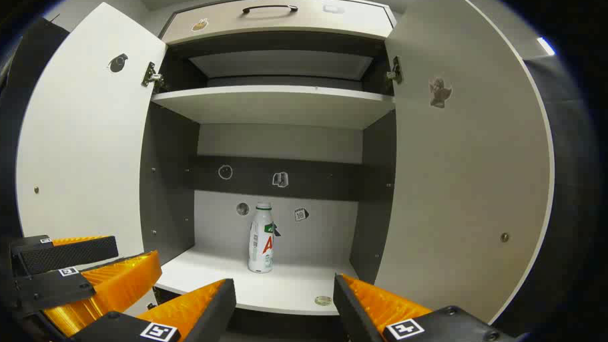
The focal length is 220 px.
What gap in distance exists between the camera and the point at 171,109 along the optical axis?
1.400 ft

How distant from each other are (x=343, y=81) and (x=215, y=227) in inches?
25.40

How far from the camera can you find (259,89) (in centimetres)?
35.6

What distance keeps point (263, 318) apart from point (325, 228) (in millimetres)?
395

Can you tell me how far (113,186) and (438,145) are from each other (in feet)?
1.596

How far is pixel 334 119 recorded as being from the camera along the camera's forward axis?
521mm

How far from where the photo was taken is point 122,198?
27.7 cm

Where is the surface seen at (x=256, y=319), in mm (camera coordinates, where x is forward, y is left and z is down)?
(506, 134, 527)

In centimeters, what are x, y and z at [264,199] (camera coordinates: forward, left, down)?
(59.6, 11.2, 9.2)

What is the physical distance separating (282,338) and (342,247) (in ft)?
1.207

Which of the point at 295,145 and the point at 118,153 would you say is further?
the point at 295,145

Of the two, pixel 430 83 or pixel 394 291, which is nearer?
pixel 430 83

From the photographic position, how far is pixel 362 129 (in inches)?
23.60

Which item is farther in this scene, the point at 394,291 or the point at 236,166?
the point at 236,166

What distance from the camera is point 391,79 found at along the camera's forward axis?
13.26 inches

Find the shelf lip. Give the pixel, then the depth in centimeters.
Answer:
[292, 310], 32.9 centimeters

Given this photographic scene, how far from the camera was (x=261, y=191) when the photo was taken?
0.596 meters

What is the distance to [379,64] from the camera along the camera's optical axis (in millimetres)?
408
